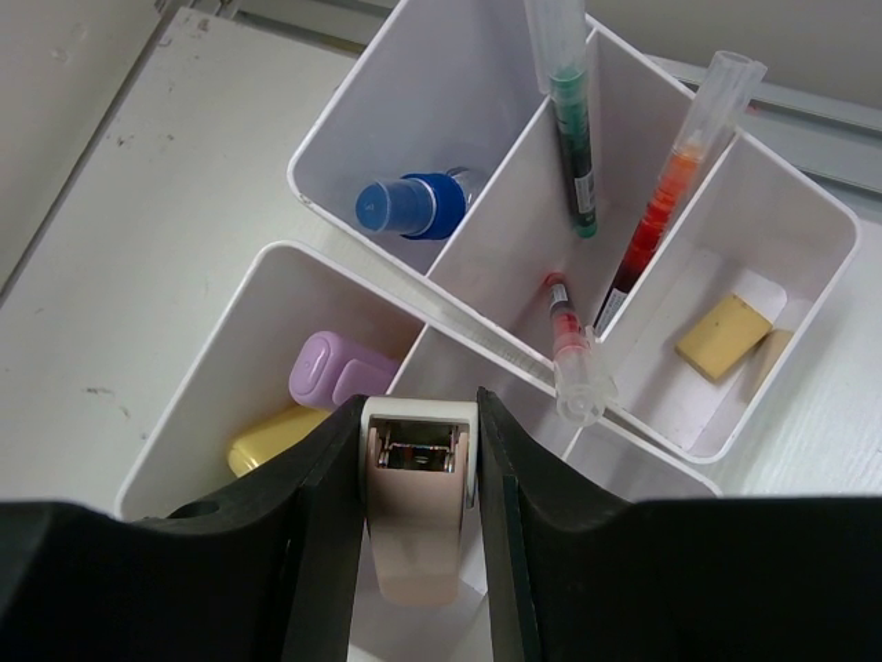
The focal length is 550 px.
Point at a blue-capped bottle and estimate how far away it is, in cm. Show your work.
Location: (418, 206)
Endpoints: (417, 174), (426, 238)
Size in the image = sqrt((426 - 417)^2 + (238 - 174)^2) = 65 px
Physical size: about 2.1 cm
Depth = focal length * physical size / size in the image = 550 * 2.1 / 65 = 17.8 cm
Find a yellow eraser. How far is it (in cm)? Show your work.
Location: (733, 327)
Endpoints: (693, 366), (751, 308)
Size in the image = sqrt((751 - 693)^2 + (366 - 308)^2) = 82 px
Physical size: about 3.3 cm
Depth = focal length * physical size / size in the image = 550 * 3.3 / 82 = 22.1 cm
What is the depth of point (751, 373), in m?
0.217
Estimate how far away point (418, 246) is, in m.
0.185
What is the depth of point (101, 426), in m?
0.333
